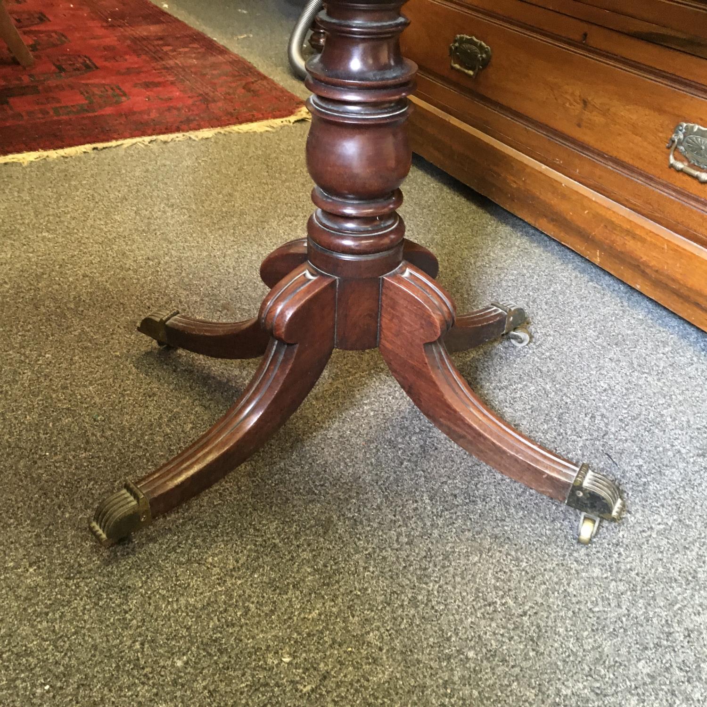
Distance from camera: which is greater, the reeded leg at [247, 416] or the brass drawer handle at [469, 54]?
brass drawer handle
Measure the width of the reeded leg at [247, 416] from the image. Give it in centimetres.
4.7
